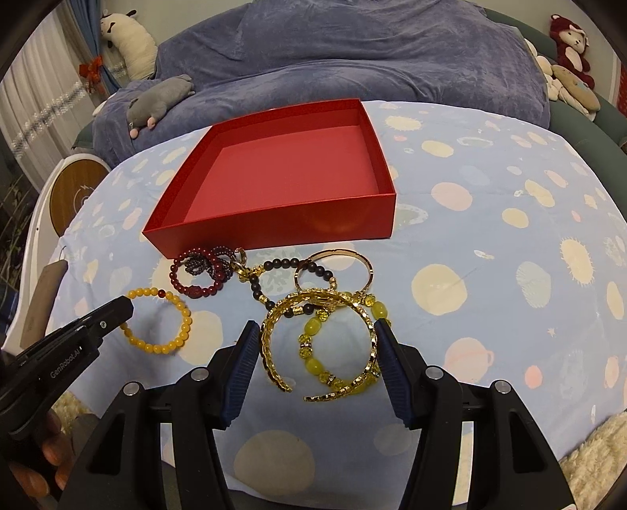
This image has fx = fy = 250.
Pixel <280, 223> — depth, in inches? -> Pixel <280, 223> sits about 7.7 in away.
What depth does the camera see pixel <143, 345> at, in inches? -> About 6.3 in from the camera.
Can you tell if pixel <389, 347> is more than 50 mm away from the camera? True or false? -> True
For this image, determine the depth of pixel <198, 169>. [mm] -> Roughly 310 mm from the viewpoint.
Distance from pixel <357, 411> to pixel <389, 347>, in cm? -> 7.8 cm or so.
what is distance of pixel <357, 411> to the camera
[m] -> Around 0.133 m.
